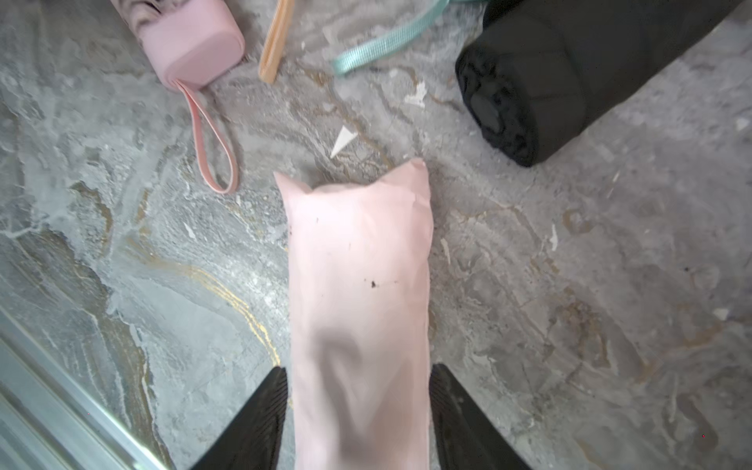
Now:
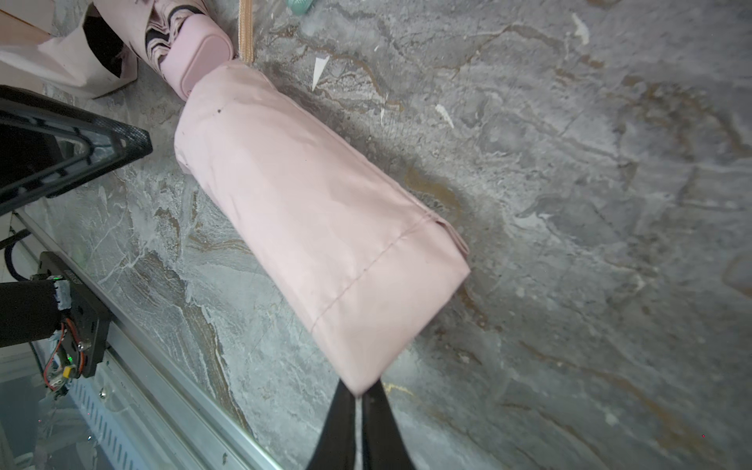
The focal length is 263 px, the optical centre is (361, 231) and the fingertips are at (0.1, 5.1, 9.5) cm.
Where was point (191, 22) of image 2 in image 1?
[205, 4]
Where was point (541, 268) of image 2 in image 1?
[479, 396]
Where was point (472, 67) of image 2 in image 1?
[478, 223]
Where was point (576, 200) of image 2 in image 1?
[514, 357]
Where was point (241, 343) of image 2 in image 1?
[181, 380]
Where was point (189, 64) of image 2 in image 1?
[188, 52]
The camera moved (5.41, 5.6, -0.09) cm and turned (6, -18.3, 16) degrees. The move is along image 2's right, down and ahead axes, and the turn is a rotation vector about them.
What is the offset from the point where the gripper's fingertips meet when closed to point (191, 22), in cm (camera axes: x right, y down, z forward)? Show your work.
Match in image 1: (205, 4)
Lens distortion: small
With the camera's turn undone = (205, 4) rotated by (-6, 18.3, -16) degrees = (269, 105)
Shift in y = 105 - 22 = 83 px
Pixels from centre = 105 - 231 = -126 px
Depth = (focal length · move down - pixels from centre · move ahead) / shift = (263 · 5.6 - (-126) · (-0.09)) / 83 = (1472.8 - 11.34) / 83 = 1461.46 / 83 = 17.6 cm
Right of the camera ≈ -11.4 cm
Down from the camera ≈ -13.1 cm
Offset = (right, down, depth) - fingertips = (-11.4, -13.1, 17.6) - (0.1, 5.1, 9.5) = (-11.5, -18.2, 8.1) cm
If I closed now, would that point be between the fingertips? no
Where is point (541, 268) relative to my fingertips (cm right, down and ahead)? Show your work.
Match in image 1: (479, 396)
Lens distortion: small, but non-square pixels can throw off triangulation
Estimated depth ≈ 10.5 cm
Right of the camera = (x - centre x) · depth / focal length = (541 - 361) · 10.5 / 263 = 7.2 cm
Down from the camera = (y - centre y) · depth / focal length = (268 - 231) · 10.5 / 263 = 1.5 cm
Offset = (right, down, depth) - fingertips = (7.2, 1.5, 10.5) - (0.1, 5.1, 9.5) = (7.1, -3.6, 1.0) cm
If I closed now, would that point be between the fingertips? no
